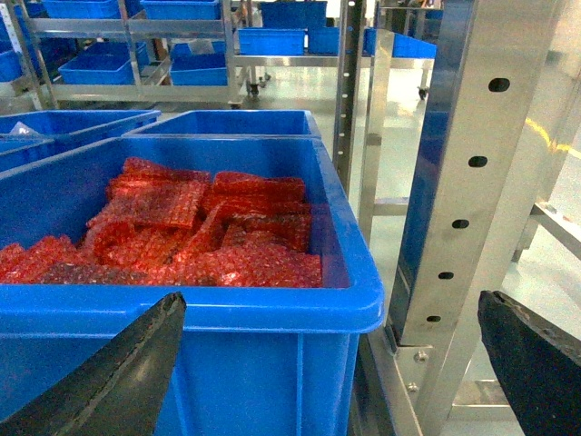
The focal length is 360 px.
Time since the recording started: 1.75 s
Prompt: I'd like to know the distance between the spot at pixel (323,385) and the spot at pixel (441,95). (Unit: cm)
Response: 19.6 cm

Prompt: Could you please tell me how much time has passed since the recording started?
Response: 1.75 s

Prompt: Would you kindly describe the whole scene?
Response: A large blue bin holding red mesh-like material sits in the foreground, with the dark gripper fingers at the lower edges. A metal post with holes stands to its right. More blue bins and metal shelving can be seen in the background.

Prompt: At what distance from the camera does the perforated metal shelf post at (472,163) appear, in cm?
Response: 24.4 cm

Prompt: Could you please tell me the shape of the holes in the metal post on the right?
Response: Round

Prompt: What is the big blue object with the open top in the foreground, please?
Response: It is a blue plastic bin.

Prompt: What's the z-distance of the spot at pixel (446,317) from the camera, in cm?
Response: 32.2 cm

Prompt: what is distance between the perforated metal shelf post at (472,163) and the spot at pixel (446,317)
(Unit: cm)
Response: 14.7 cm

